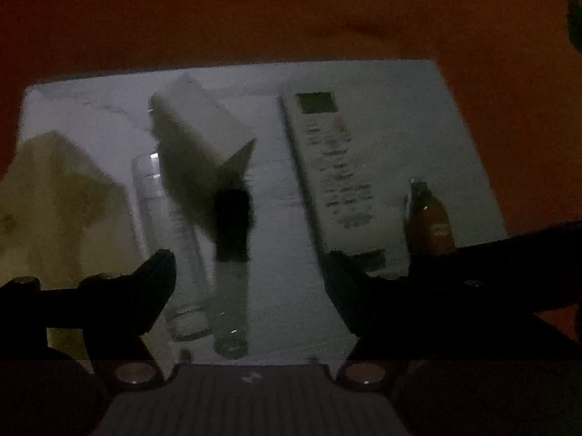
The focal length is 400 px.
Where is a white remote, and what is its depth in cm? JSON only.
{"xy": [352, 220], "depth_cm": 23.2}
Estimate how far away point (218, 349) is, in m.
0.207
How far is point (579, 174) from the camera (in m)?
0.347
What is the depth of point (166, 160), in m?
0.254
